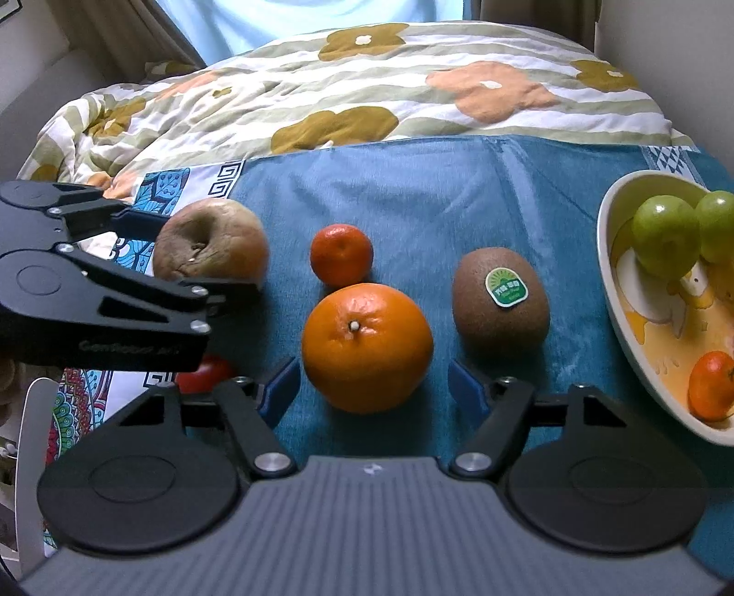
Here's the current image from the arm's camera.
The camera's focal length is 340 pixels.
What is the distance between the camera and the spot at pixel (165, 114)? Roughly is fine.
79 cm
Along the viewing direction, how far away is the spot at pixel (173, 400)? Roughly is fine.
8 cm
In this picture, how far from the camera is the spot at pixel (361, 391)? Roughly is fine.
14 cm
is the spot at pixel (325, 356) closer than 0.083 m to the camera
No
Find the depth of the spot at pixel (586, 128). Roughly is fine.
54 cm
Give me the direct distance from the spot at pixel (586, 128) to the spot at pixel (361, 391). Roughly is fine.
70 cm
